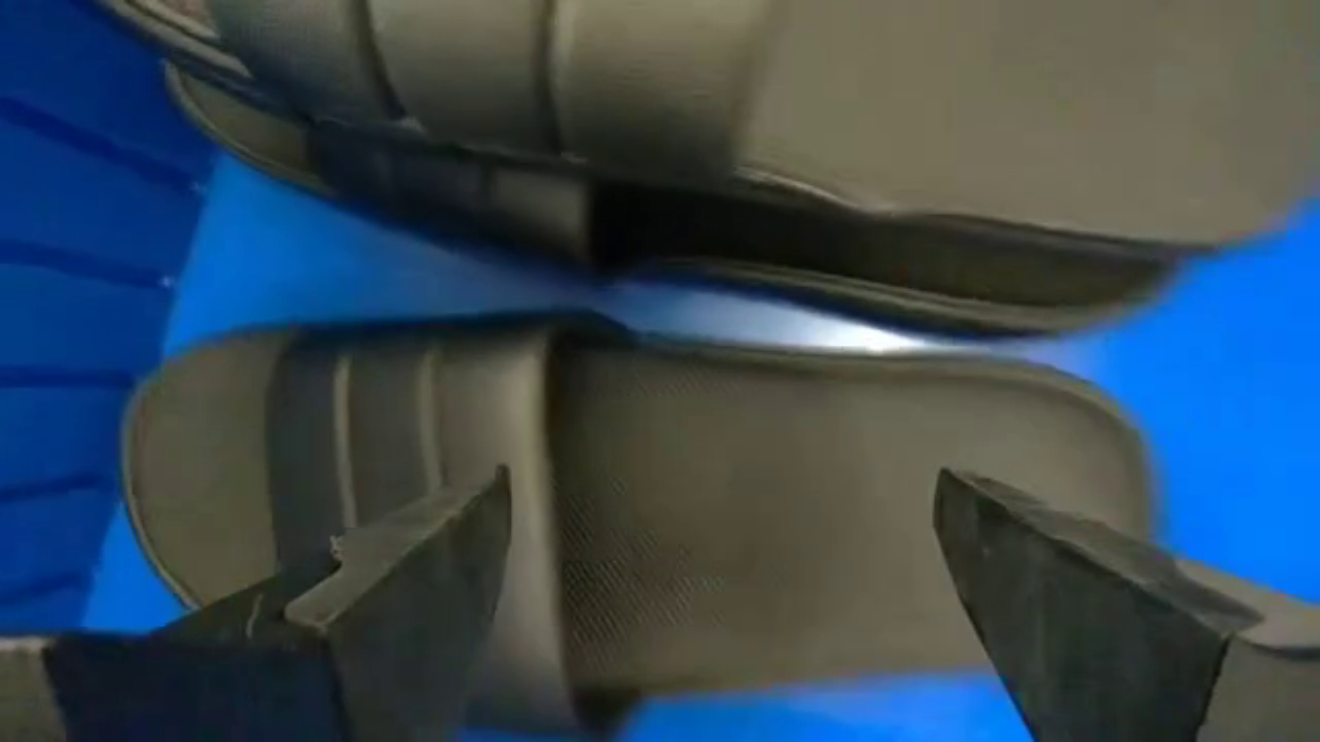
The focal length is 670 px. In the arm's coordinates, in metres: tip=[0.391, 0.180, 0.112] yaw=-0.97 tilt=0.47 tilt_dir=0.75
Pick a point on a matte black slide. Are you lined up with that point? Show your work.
Matte black slide: pixel (727, 565)
Spot straight below the gripper: (725, 477)
Offset right in the image: about 0.000 m
Offset up in the image: about -0.023 m
Image right, in the arm's axes = (cos(yaw), sin(yaw)) = (cos(-0.97), sin(-0.97)) = (0.565, -0.825)
Image up, in the arm's axes = (-sin(yaw), cos(yaw)) = (0.825, 0.565)
Move = offset right * image right + offset up * image up = 0.000 * (0.565, -0.825) + (-0.023) * (0.825, 0.565) = (-0.019, -0.013) m
Goal = tip + move = (0.391, 0.180) + (-0.019, -0.013) = (0.372, 0.167) m
Length of the move = sqrt((-0.019)^2 + (-0.013)^2) = 0.023 m
Lined up (within 0.02 m)? 0.023 >= 0.02, so no
